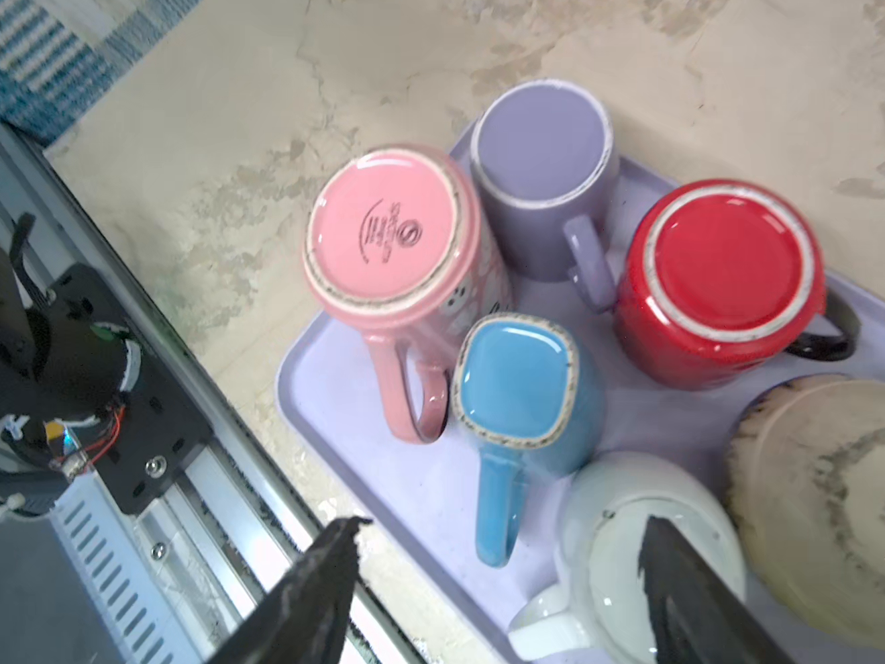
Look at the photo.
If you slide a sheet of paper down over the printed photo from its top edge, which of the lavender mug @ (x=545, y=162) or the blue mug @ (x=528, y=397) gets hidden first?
the lavender mug
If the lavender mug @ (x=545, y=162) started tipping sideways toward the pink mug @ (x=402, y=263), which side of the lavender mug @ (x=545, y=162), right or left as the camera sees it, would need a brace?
left
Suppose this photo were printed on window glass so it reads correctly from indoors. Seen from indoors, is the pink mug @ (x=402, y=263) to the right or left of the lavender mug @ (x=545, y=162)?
left
